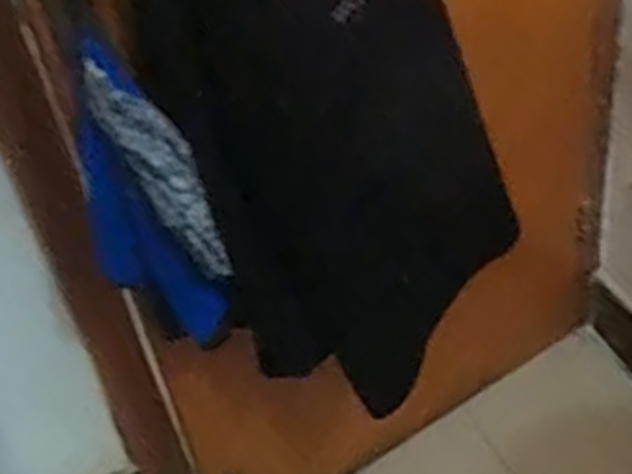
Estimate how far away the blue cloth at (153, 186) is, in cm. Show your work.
Edge pixels: (85, 29), (194, 341)
Real size ≈ 37.0 cm
Apparent size = √((194 − 85)² + (341 − 29)²) = 330 px
Focal length ≈ 1010 px
Distance = focal length × real size / apparent size = 1010 × 37.0 / 330 = 113.2 cm
